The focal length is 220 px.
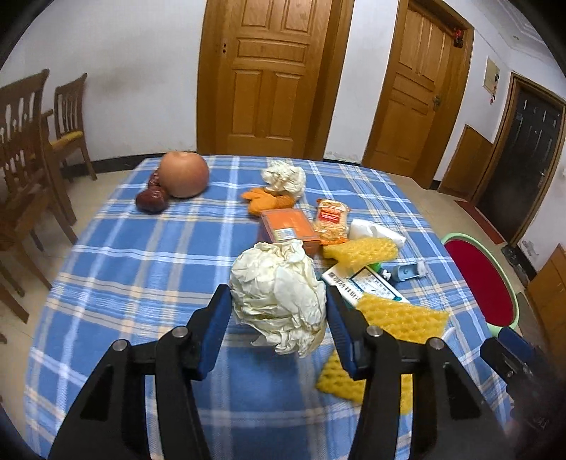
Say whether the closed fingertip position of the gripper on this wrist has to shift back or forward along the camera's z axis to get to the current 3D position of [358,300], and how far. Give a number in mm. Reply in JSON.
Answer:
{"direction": "forward", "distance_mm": 46}

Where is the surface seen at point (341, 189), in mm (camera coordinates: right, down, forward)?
(107, -78, 362)

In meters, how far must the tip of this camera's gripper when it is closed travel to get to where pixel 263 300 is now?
0.031

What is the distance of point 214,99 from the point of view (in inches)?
54.63

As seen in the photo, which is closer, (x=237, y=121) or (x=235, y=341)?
(x=235, y=341)

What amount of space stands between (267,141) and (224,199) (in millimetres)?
1578

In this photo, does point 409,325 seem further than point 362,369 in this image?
Yes

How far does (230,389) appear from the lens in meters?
0.124

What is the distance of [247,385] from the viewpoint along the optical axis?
0.129 metres

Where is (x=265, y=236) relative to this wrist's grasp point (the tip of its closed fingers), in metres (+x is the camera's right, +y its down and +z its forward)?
(-0.013, -0.033, 0.064)

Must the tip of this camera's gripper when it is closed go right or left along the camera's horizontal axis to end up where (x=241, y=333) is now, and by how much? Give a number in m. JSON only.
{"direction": "left", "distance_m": 0.031}

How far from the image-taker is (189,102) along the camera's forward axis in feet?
3.919

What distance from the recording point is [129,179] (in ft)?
1.028

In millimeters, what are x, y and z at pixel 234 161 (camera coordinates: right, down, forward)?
(-88, -138, 392)

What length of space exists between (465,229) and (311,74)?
75.23 inches

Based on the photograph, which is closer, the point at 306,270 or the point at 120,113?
the point at 306,270

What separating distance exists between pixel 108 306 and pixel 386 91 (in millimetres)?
1903

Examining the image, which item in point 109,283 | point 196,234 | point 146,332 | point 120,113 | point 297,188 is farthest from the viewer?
point 120,113

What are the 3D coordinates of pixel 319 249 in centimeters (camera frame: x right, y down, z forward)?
(4.4, 1.8, 24.2)

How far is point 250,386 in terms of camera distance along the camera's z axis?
5.07 inches

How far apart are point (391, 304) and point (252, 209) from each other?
0.612 feet

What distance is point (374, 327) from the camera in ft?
0.251

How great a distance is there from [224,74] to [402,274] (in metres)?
1.728

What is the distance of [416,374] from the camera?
5.9 cm

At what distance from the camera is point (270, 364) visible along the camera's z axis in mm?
144

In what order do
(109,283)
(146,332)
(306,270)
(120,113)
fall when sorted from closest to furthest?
(306,270), (146,332), (109,283), (120,113)

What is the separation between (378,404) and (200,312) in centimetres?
7.9
